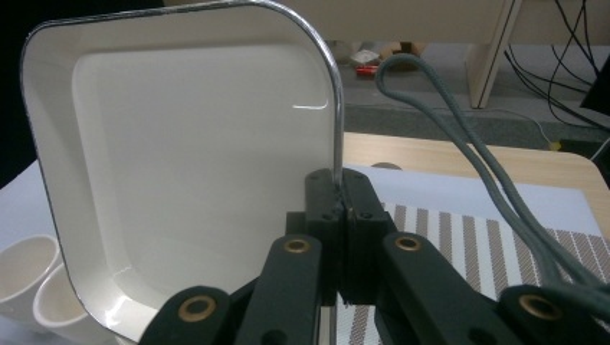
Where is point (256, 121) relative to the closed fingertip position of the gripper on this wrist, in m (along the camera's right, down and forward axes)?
(-0.032, -0.031, 0.038)

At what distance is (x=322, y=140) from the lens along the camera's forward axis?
135 mm

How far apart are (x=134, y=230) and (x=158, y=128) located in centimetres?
6.8

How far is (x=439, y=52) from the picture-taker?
2094 millimetres

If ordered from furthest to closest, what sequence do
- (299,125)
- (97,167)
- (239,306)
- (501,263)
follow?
(501,263), (97,167), (299,125), (239,306)

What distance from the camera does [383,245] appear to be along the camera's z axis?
7.1 cm

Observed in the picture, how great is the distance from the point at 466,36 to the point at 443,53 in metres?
0.731

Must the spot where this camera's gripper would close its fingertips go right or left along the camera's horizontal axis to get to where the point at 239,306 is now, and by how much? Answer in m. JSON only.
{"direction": "left", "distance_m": 0.022}

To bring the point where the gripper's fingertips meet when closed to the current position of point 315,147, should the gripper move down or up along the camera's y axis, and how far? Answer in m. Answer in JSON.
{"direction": "up", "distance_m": 0.018}

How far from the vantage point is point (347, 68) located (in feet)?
6.740

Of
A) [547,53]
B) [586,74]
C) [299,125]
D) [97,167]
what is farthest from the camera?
[547,53]

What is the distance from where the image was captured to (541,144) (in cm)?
134.0

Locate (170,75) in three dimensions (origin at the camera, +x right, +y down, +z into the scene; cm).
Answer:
(-7.0, -5.1, 16.3)

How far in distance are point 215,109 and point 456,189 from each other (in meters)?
0.293

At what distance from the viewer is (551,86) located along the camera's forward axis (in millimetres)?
1647

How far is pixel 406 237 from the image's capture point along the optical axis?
0.072 m

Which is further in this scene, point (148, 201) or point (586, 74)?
point (586, 74)

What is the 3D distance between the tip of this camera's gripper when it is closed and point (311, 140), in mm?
35

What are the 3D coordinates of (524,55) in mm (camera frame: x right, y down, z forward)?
(1293, -695, 1825)

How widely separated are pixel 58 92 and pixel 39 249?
0.180m

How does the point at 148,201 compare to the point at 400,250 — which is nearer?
the point at 400,250

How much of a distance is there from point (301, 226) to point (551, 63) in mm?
2267

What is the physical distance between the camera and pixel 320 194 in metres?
0.091

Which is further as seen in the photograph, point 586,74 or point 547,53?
point 547,53

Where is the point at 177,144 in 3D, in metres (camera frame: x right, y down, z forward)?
(-0.069, -0.016, 0.170)

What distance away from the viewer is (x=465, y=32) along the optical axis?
137.5cm

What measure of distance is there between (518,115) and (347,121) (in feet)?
2.697
